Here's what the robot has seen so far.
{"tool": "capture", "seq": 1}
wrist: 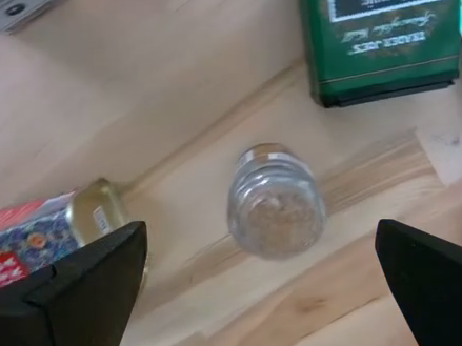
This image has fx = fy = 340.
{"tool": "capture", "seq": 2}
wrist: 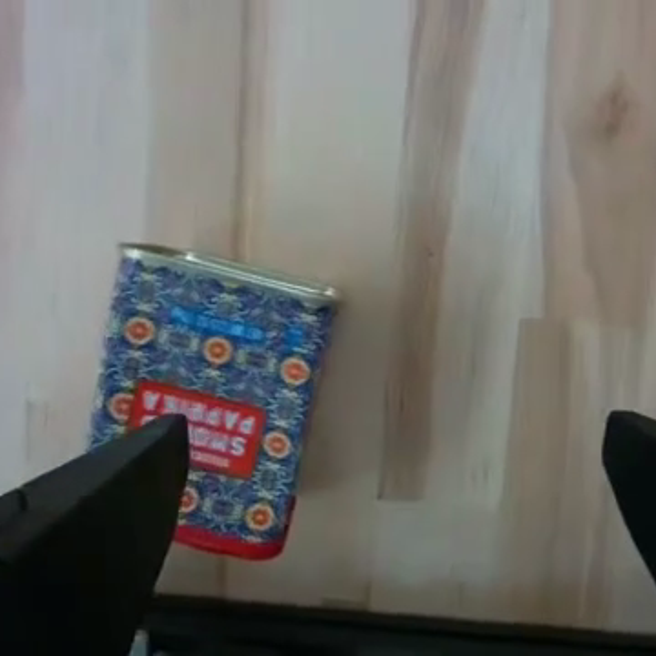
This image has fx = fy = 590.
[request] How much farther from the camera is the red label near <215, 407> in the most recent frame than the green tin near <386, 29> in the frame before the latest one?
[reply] 36 mm.
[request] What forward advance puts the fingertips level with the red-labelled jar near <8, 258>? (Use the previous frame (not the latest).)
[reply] Roughly 29 mm.
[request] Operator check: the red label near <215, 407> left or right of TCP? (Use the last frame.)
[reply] Left.
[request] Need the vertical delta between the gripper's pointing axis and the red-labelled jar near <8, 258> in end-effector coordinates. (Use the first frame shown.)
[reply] Down: 29 mm.
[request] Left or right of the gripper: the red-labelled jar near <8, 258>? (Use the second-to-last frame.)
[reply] Left.
